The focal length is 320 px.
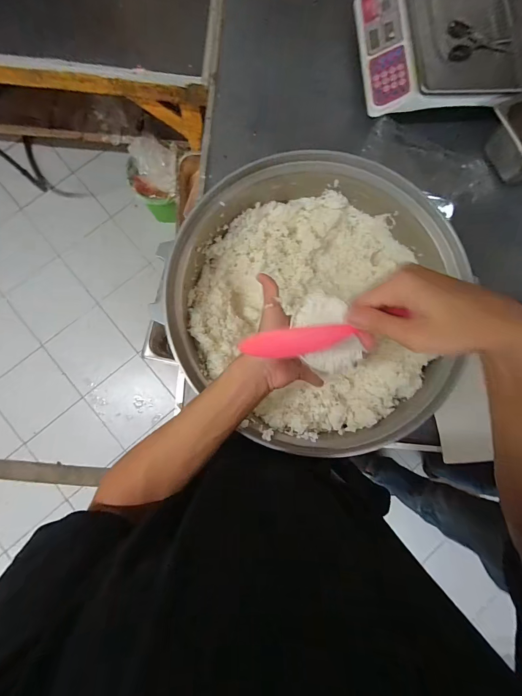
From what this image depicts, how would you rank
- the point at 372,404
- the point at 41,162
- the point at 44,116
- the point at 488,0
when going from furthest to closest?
the point at 41,162 > the point at 44,116 > the point at 488,0 > the point at 372,404

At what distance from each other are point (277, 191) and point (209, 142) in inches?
12.11

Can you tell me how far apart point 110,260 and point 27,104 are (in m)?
0.661

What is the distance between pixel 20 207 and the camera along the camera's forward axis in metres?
1.471

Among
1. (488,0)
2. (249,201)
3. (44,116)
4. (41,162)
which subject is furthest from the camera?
(41,162)

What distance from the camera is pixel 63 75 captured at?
2.415ft

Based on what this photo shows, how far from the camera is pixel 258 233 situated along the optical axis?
0.598m

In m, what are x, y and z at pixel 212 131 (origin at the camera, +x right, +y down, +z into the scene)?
(-0.113, -0.515, 0.734)

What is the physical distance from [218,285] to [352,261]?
0.264 meters

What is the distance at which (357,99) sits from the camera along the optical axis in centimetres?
71.1

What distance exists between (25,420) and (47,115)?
50.68 inches

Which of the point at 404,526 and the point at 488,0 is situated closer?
the point at 488,0

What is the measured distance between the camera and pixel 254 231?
597mm

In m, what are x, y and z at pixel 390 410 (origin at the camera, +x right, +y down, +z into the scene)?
(0.207, 0.097, 0.517)

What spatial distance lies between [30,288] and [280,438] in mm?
1473

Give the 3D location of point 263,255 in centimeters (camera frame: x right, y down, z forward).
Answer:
(0.6, -17.7, 60.0)

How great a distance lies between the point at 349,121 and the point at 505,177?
39.3cm

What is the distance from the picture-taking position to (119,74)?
751 millimetres

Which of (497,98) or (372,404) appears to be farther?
(497,98)

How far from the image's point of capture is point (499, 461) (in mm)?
323

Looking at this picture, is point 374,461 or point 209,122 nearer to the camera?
point 209,122

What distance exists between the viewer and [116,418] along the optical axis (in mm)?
1424

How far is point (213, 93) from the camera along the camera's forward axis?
730 mm
